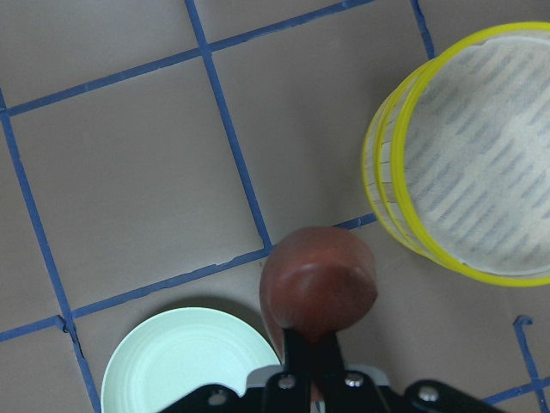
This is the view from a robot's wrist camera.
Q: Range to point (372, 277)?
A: The distance between the lens and point (372, 277) is 16.2 cm.
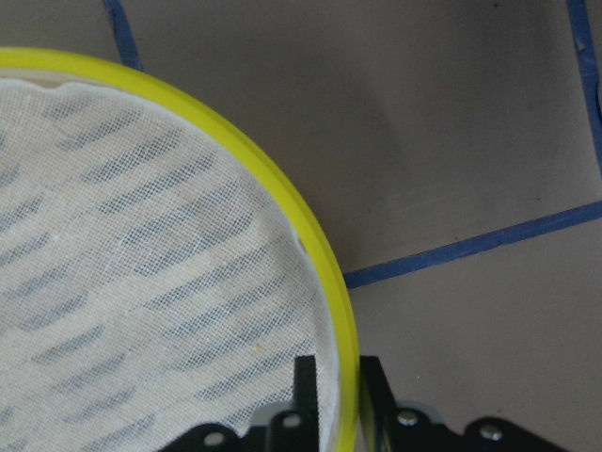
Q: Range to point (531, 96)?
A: The distance between the lens and point (531, 96) is 24.2 cm.
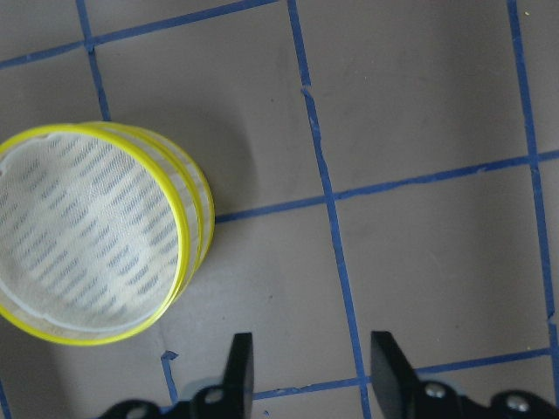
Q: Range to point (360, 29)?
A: The distance between the lens and point (360, 29) is 45.5 cm.
